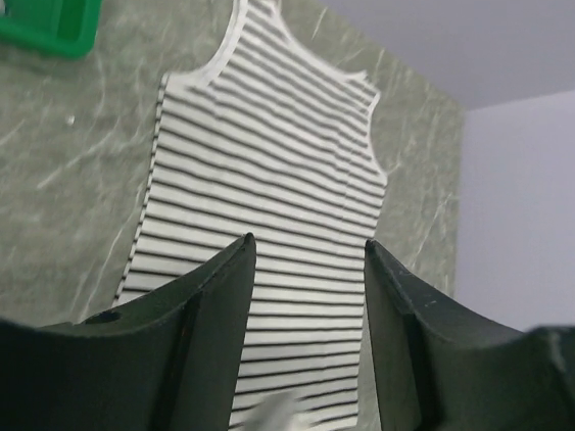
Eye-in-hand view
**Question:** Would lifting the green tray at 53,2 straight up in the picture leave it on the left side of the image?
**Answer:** Yes.

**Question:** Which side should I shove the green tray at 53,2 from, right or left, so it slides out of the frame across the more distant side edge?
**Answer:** Left.

